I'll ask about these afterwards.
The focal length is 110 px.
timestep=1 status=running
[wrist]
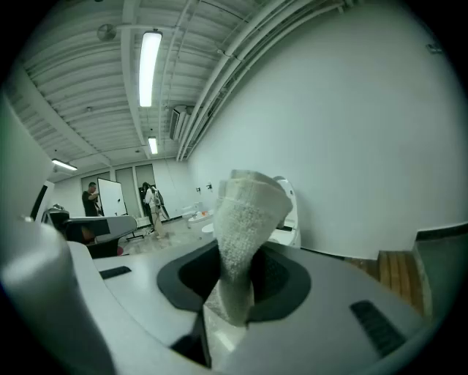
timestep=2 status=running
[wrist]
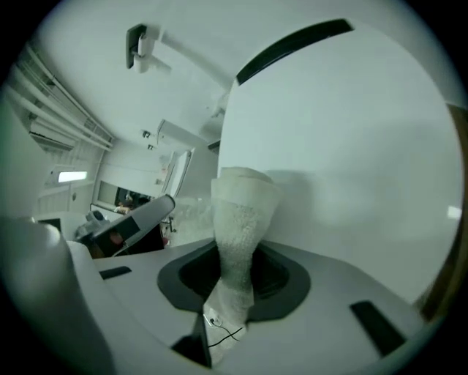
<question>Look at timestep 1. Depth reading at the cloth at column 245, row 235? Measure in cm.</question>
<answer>roughly 8.0 cm</answer>
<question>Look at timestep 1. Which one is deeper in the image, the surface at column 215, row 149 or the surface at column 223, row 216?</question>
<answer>the surface at column 215, row 149</answer>
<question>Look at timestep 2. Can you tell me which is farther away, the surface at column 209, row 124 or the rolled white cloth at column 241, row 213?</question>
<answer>the surface at column 209, row 124</answer>
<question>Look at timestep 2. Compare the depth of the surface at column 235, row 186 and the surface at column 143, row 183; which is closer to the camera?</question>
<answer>the surface at column 235, row 186</answer>
